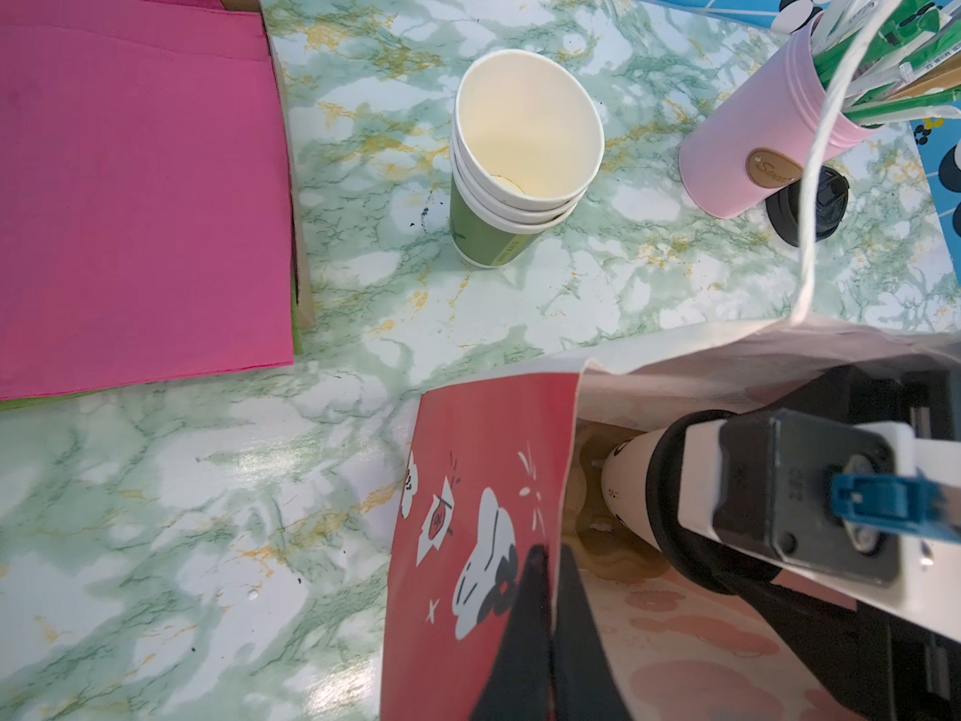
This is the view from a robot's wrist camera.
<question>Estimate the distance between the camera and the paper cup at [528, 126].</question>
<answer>261 mm</answer>
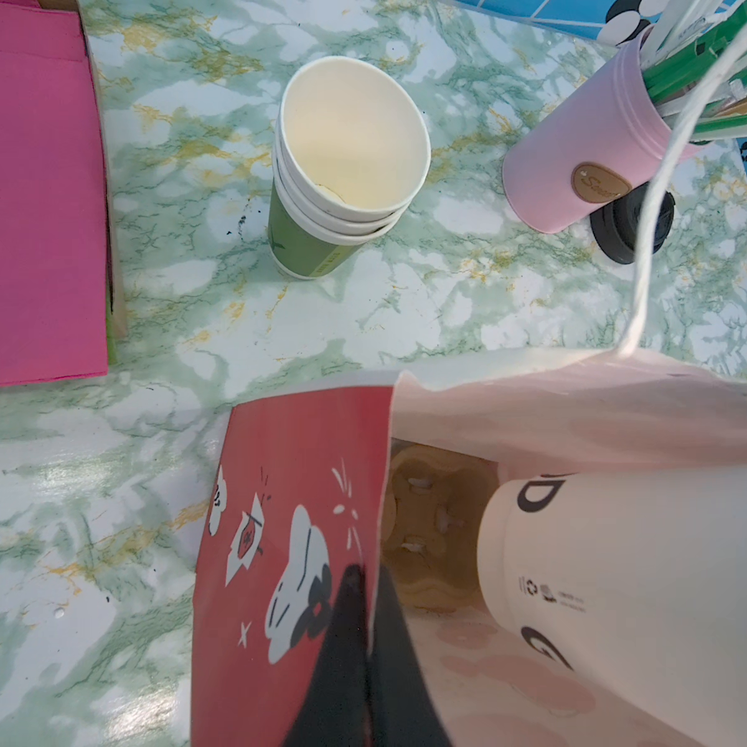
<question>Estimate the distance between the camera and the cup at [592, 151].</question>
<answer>370 mm</answer>
